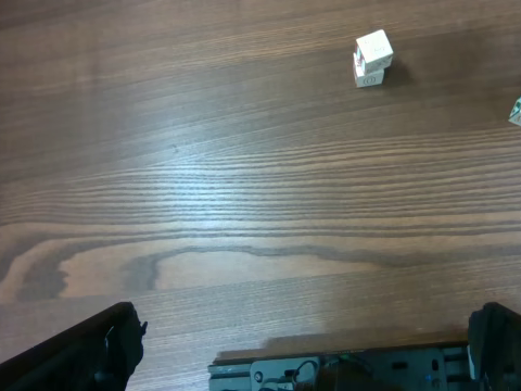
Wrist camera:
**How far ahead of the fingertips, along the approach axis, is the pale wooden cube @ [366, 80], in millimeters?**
approx. 350 millimeters

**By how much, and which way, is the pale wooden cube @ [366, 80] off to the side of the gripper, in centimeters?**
6.2 centimeters right

